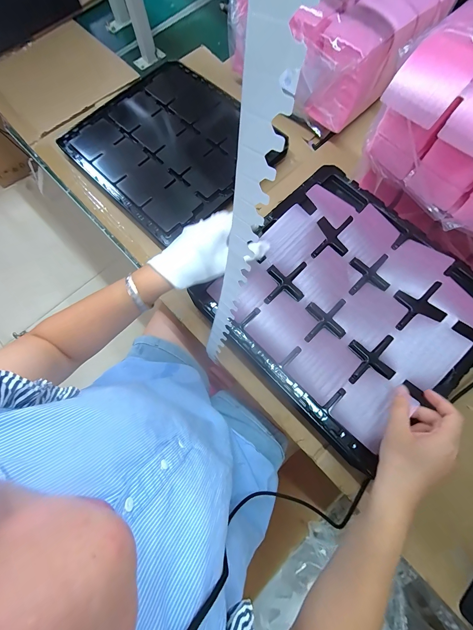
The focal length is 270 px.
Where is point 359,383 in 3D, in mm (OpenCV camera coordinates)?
(172, 96, 378)

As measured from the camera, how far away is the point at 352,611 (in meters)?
0.280

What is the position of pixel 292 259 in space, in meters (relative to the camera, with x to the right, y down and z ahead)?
(0.087, -0.085, 0.418)

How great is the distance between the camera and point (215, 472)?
1.136 feet

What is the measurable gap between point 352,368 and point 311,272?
0.505 ft

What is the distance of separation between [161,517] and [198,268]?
10.41 inches

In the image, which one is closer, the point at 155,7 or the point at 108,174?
the point at 108,174

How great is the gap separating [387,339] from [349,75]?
0.438 m

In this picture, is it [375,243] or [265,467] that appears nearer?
[375,243]

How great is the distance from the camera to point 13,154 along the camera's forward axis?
128.1 cm

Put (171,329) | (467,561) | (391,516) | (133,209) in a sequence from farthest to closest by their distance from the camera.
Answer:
(171,329)
(133,209)
(467,561)
(391,516)

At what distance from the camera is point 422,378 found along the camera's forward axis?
1.182 ft

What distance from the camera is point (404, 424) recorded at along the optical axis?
31.5 cm

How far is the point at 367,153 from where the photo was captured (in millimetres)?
443

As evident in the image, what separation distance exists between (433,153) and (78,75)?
0.872 m

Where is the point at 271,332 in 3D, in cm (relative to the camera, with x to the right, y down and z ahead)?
(5.1, 2.7, 40.1)

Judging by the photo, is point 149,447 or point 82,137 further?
point 82,137

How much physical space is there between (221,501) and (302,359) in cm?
20.5

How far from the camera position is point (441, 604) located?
0.590 meters

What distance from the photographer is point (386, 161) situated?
423 mm

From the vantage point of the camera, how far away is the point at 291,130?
0.587 metres

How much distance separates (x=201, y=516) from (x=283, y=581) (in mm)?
543

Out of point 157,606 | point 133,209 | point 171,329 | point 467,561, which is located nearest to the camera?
point 157,606
